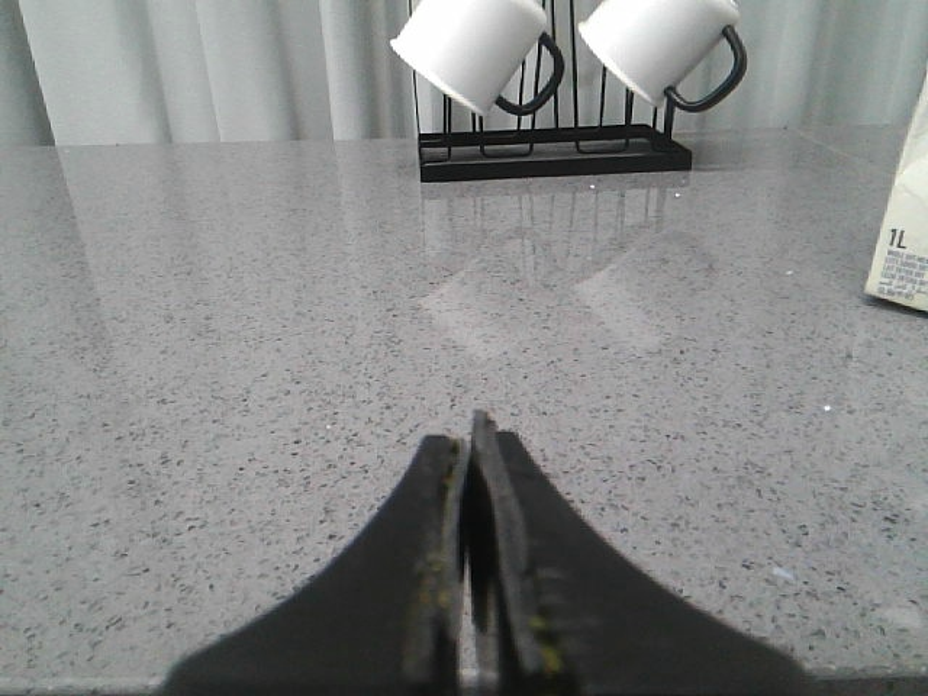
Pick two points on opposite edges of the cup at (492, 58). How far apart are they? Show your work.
Physical size ~ 12.4 cm
Edges: (402, 58), (561, 58)
Size in the image = 561 - 402 = 159 px
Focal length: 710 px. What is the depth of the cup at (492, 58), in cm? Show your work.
Depth = focal length * physical size / size in the image = 710 * 12.4 / 159 = 55.4 cm
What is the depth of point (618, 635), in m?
0.062
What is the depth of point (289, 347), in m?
0.327
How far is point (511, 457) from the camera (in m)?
0.108
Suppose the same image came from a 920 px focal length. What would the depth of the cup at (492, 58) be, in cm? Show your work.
Depth = focal length * physical size / size in the image = 920 * 12.4 / 159 = 71.7 cm
